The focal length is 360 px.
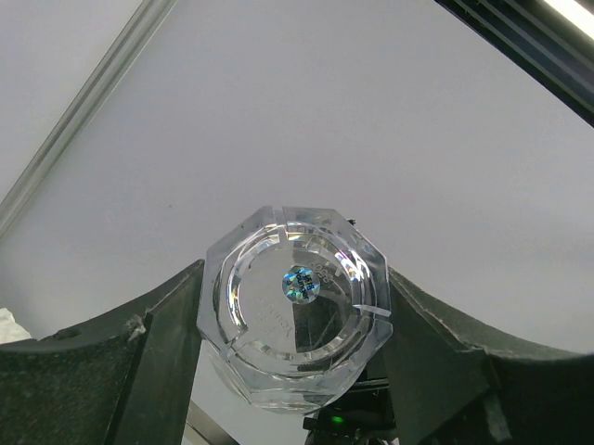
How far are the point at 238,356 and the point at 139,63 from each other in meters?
0.702

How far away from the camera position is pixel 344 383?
128 mm

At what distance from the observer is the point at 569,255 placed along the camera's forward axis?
1.861ft

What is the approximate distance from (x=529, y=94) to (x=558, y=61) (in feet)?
0.187

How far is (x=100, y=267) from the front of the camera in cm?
70.9

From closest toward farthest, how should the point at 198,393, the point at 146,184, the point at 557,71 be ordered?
the point at 198,393 < the point at 557,71 < the point at 146,184

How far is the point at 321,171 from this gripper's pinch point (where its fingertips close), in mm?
490

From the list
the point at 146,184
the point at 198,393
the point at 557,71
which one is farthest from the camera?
the point at 146,184

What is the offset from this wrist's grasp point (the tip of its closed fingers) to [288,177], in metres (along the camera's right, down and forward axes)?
(-0.016, -0.107, 0.485)

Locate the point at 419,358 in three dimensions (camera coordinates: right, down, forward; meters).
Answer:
(0.021, 0.023, 0.064)

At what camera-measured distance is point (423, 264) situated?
60.6cm

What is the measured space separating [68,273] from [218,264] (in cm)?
73.9

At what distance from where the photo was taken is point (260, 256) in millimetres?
137

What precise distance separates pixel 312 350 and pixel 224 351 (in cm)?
3.0

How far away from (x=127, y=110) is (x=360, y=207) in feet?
1.548

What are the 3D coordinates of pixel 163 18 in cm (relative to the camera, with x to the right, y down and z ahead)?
(-24.7, -38.2, 65.0)

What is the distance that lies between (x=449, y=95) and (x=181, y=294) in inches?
23.55

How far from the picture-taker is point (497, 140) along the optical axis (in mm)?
572

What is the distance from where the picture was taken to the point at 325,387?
12.7 centimetres

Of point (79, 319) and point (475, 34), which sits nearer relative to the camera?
point (475, 34)

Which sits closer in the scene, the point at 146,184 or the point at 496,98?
the point at 496,98

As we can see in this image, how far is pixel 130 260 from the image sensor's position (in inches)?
27.47

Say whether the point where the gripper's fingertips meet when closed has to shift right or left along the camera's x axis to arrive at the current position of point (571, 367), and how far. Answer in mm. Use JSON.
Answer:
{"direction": "right", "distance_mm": 29}

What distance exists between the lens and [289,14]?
0.612 meters

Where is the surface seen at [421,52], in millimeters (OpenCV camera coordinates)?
(199, -285, 581)

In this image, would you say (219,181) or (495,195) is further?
(219,181)

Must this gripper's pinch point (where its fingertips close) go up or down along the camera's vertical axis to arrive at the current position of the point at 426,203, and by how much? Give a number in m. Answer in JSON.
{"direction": "up", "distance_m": 0.059}
